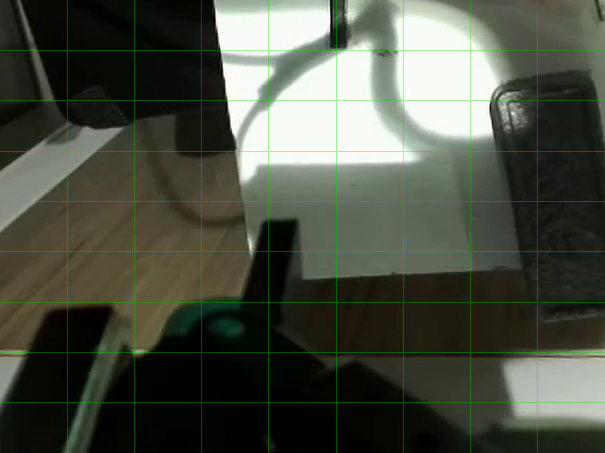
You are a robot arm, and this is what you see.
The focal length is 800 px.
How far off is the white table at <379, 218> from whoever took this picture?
It's 46.4 cm away.
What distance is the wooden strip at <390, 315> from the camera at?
It's 73.9 cm away.
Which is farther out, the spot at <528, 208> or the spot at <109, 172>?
The spot at <109, 172>, by depth.
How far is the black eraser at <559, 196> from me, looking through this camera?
It's about 41.5 cm away.
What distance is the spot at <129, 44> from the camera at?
About 52.5 cm.
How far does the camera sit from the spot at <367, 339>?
It's about 71.6 cm away.
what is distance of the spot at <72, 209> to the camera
It's roughly 109.6 cm from the lens.
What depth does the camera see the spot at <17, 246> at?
Its depth is about 102.1 cm.
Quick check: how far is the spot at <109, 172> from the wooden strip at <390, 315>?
That's roughly 60.5 cm.
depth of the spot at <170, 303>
Depth: 82.5 cm.
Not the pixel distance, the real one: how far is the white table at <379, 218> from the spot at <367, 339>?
Straight line: 27.3 cm.
